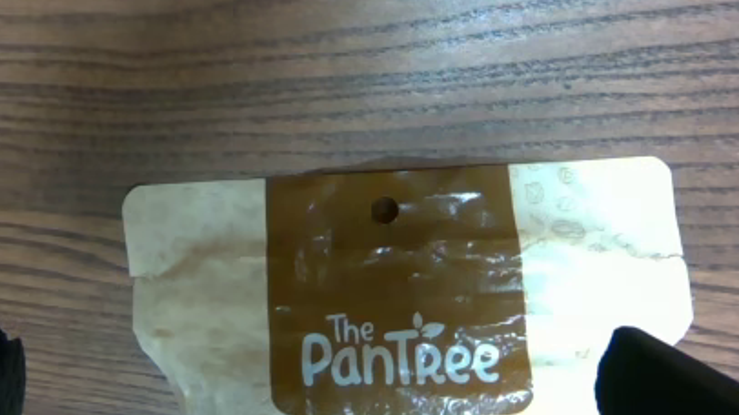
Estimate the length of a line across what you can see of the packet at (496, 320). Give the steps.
Real size ≈ 16.3 cm
Endpoints: (138, 339), (691, 311)
Size in the image = √((691 - 138)² + (339 - 311)²) = 554 px
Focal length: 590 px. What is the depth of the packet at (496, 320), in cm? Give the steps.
Depth = focal length × real size / size in the image = 590 × 16.3 / 554 = 17.4 cm
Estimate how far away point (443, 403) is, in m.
0.16
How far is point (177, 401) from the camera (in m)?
0.20
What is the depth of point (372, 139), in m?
0.17
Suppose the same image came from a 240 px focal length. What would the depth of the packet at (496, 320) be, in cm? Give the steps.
Depth = focal length × real size / size in the image = 240 × 16.3 / 554 = 7.1 cm
